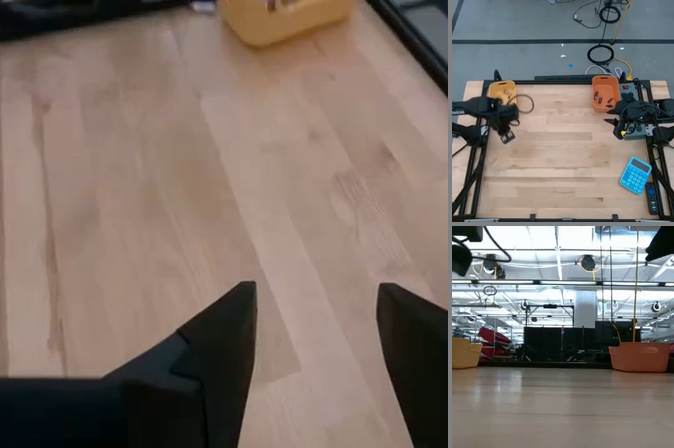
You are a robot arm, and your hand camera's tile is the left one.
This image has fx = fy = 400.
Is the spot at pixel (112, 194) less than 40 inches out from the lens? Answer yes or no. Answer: Yes
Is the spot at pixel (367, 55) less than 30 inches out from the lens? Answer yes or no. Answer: Yes
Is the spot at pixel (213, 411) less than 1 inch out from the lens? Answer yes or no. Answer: No
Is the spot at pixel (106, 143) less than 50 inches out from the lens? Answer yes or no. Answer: Yes
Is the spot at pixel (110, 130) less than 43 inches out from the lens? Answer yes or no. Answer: Yes
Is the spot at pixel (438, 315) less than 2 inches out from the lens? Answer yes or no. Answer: No
